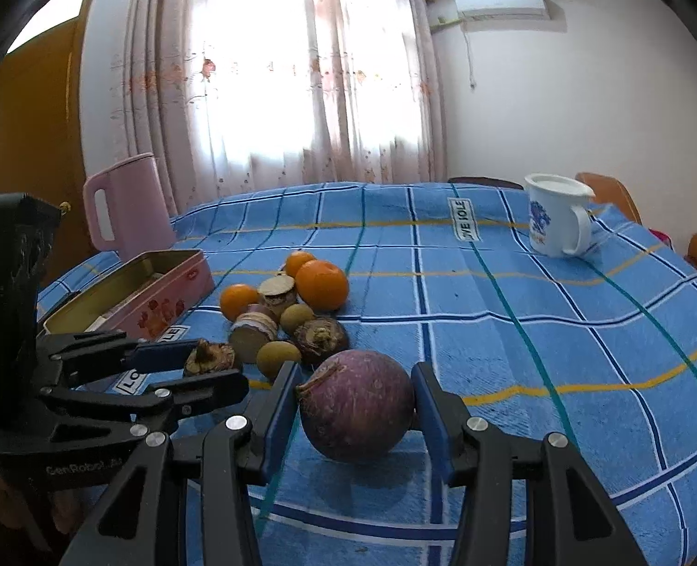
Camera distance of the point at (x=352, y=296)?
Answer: 26.1 cm
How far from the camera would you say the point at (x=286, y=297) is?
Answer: 22.9 cm
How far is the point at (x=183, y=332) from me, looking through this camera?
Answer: 23.3 cm
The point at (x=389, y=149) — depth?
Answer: 184.2 cm
